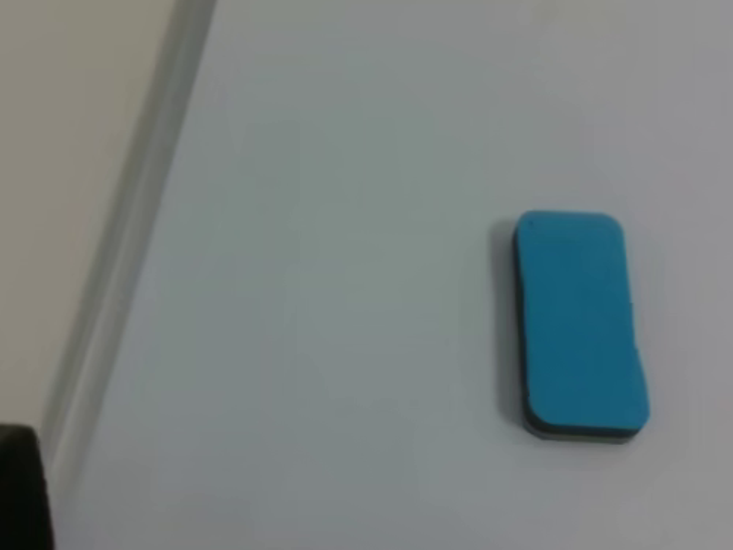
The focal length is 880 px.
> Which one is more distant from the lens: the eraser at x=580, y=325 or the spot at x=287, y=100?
I think the spot at x=287, y=100.
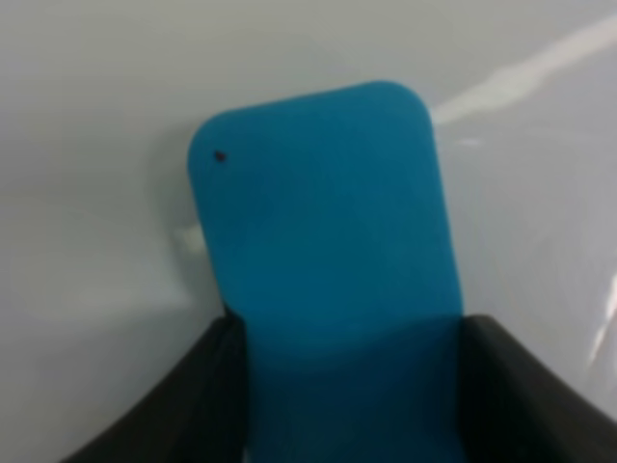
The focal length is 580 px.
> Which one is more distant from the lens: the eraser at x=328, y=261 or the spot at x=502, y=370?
I think the eraser at x=328, y=261.
